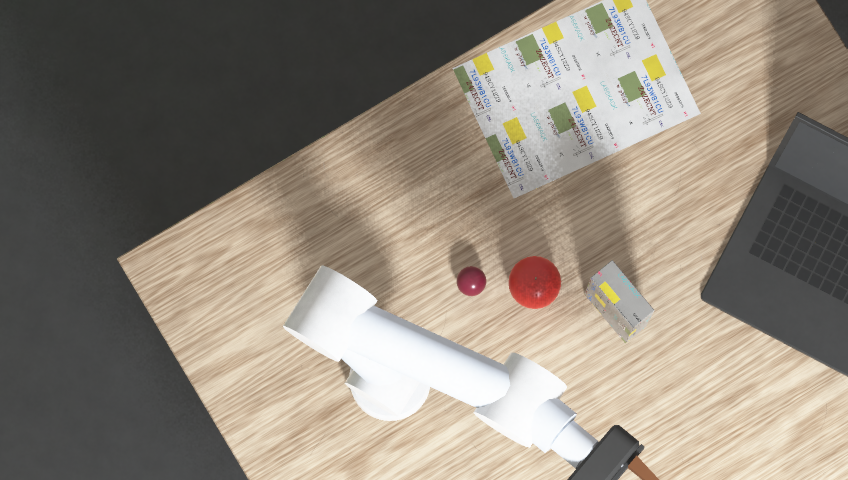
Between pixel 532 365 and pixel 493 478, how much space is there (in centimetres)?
36.0

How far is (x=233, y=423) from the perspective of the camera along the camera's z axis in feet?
15.902

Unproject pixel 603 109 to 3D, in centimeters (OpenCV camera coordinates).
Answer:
(25.9, -18.8, 491.9)

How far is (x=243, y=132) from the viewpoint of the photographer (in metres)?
5.710

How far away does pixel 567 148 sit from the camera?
16.110 feet

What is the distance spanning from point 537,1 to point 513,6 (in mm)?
41

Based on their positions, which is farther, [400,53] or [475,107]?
[400,53]

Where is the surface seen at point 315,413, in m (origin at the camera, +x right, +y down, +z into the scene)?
(-0.154, 0.246, 4.850)

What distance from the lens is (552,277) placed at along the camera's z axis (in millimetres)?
4818

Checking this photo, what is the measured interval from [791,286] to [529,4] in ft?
3.447

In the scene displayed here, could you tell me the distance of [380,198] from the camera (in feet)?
16.070

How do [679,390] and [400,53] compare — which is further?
[400,53]

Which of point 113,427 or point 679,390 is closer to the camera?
point 679,390

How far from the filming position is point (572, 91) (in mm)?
4923

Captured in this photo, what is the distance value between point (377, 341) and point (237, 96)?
4.285 ft

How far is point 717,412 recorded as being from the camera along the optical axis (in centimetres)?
485.2

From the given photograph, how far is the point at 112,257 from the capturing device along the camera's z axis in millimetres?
5676

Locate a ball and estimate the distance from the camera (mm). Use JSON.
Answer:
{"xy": [471, 281], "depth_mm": 4837}
